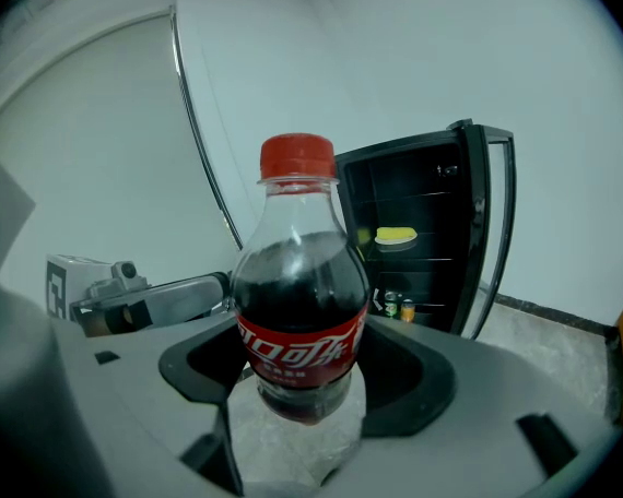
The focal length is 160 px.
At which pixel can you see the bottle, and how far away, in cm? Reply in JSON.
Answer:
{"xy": [300, 308], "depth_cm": 4.9}

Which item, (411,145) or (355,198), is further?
(355,198)

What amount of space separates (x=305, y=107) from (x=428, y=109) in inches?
27.09

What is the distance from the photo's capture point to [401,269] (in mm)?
803

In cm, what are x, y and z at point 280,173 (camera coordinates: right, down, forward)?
(-1.0, -2.5, 5.0)

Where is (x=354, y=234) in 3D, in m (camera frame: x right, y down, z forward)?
(0.143, -0.048, 0.536)

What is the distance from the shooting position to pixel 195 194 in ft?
2.549

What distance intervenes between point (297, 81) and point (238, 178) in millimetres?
667

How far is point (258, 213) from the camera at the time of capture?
755 millimetres

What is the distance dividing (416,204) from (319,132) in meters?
0.640

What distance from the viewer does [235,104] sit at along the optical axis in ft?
1.841

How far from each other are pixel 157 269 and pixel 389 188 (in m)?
1.304

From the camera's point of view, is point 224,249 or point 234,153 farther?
point 224,249

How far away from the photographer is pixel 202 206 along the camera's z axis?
815 millimetres

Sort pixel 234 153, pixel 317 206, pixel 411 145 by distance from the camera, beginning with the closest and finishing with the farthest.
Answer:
1. pixel 317 206
2. pixel 411 145
3. pixel 234 153

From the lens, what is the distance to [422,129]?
26.57 inches

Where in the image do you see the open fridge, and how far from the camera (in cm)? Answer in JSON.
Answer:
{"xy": [427, 229], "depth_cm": 64.2}

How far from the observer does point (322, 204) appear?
5.8 cm

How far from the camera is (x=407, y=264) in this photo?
2.543 ft
